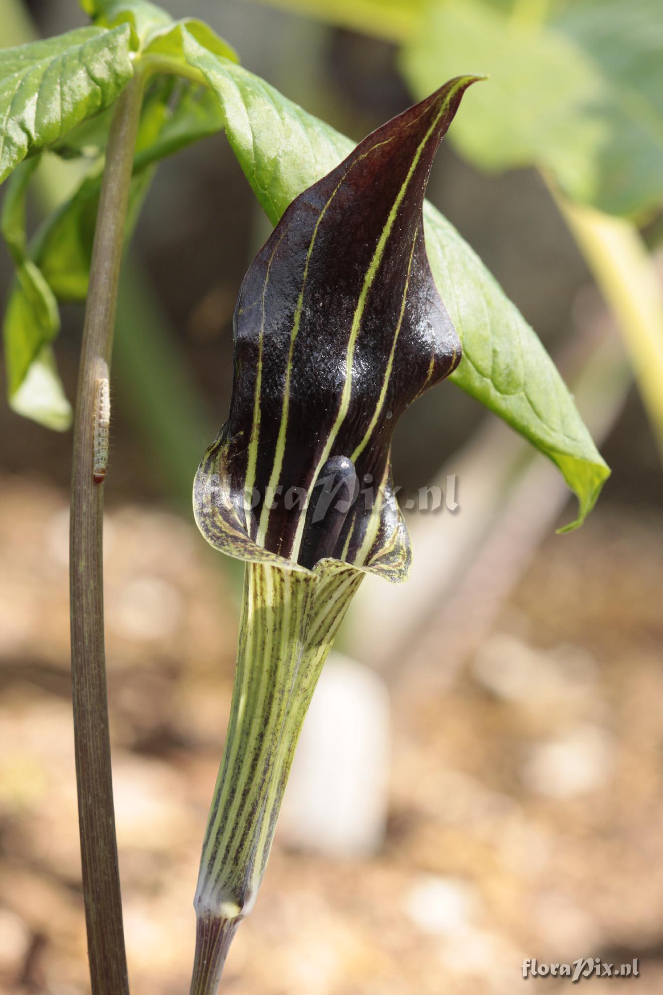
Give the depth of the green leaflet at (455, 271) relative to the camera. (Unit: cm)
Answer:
Around 17.8 cm.
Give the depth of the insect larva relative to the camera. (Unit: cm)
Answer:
I'd estimate 16.2 cm.
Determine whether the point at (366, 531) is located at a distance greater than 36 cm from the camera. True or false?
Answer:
false
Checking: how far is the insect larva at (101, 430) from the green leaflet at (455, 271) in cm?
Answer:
About 5.1 cm apart.
